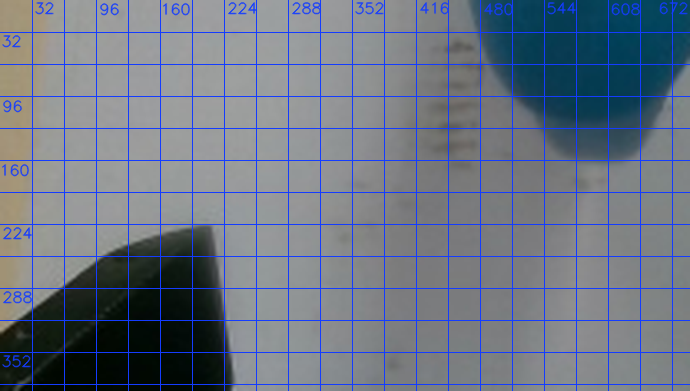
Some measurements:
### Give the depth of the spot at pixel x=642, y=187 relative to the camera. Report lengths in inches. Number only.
14.3

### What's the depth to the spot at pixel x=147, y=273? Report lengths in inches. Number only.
3.3

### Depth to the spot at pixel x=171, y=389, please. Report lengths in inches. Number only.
3.4

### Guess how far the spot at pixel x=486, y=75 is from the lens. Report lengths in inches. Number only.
15.6

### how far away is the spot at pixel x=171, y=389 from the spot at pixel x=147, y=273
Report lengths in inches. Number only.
0.6

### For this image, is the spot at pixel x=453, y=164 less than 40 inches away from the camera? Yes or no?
yes

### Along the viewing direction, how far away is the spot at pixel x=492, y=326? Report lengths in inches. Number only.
15.1

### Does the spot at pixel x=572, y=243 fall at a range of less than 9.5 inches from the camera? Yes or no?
no

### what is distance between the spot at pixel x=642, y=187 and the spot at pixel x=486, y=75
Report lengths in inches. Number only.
4.2

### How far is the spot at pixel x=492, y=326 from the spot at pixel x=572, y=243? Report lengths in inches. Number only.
2.5

